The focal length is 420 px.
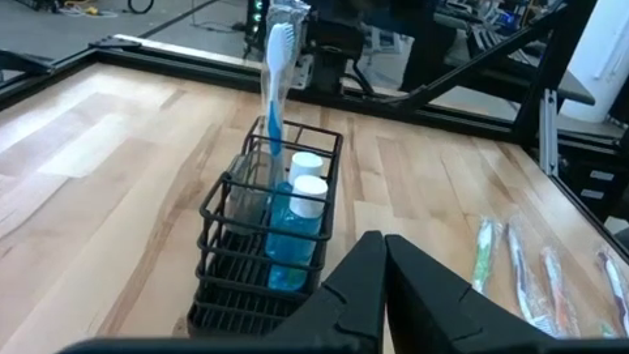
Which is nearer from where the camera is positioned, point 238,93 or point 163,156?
point 163,156

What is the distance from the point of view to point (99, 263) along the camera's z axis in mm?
314

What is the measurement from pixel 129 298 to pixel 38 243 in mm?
81

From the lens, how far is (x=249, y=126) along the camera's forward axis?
55.4cm

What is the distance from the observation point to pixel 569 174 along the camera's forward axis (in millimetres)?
601

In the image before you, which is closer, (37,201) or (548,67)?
(37,201)

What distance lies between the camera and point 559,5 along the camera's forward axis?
0.523 meters

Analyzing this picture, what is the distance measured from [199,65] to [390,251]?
60.9 centimetres

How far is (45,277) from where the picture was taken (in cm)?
29.2

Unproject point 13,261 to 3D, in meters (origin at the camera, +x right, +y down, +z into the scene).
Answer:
(-0.201, 0.057, 0.296)

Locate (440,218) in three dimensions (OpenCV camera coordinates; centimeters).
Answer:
(13.7, 4.5, 45.0)

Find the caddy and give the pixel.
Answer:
[266, 244]

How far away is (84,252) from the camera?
0.318 meters

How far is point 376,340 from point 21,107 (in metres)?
0.509

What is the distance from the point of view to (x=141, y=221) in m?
0.361

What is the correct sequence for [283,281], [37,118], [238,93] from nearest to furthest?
[283,281] → [37,118] → [238,93]

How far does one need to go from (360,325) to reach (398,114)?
614 mm

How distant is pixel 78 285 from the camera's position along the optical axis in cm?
29.4
